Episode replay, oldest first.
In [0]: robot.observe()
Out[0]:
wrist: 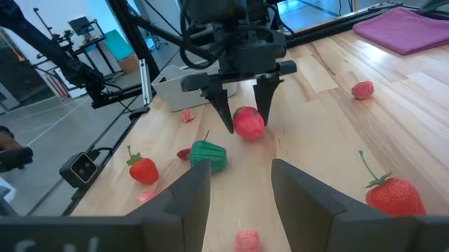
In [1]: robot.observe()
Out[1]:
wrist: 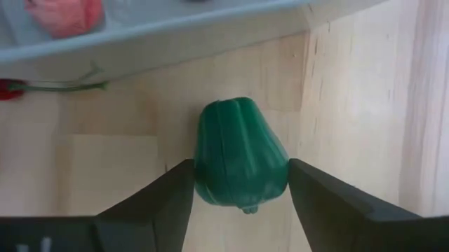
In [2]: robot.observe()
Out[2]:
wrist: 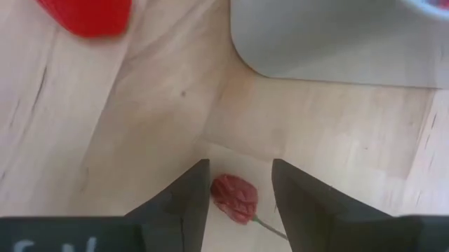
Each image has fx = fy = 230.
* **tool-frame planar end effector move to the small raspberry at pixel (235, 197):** left by 4 mm; down by 17 mm
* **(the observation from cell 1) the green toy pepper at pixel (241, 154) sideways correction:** left by 3 mm
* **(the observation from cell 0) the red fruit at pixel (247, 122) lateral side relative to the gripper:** right
